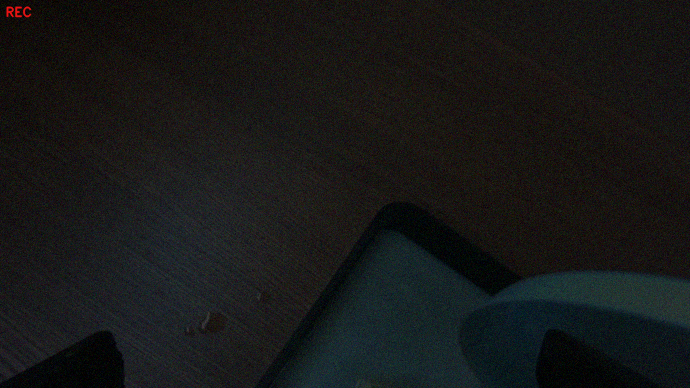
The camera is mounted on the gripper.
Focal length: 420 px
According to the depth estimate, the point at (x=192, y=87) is 386 millimeters from the camera.
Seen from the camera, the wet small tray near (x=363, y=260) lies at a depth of 338 millimeters.
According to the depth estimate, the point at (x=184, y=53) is 401 millimeters from the camera.
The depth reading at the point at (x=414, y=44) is 461 millimeters.
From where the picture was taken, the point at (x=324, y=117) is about 397 millimeters away.
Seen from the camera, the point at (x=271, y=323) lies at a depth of 306 millimeters.
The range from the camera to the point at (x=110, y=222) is 317 millimeters.
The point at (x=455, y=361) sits 315 millimeters from the camera.
